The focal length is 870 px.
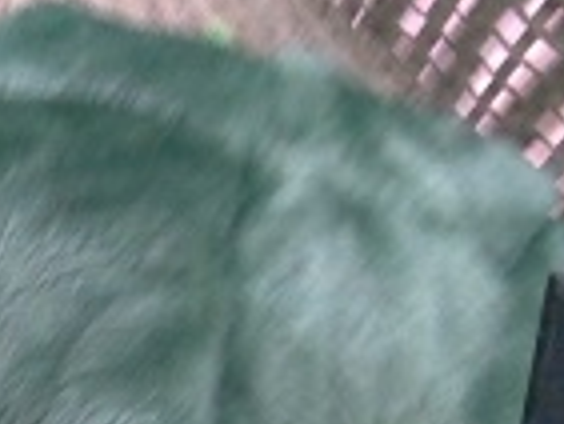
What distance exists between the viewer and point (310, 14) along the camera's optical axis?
0.843 feet

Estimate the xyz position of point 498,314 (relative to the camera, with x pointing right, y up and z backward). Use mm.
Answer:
(42, -21, -186)

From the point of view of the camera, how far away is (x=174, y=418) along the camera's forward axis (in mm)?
151

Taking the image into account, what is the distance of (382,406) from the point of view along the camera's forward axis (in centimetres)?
16.7

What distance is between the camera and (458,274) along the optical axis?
18.1 cm

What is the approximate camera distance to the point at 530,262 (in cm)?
19.2

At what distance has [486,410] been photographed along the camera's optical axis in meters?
0.182

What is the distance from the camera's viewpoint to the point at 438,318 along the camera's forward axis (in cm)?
17.7

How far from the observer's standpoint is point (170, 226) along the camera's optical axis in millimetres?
163

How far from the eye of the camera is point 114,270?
0.157m
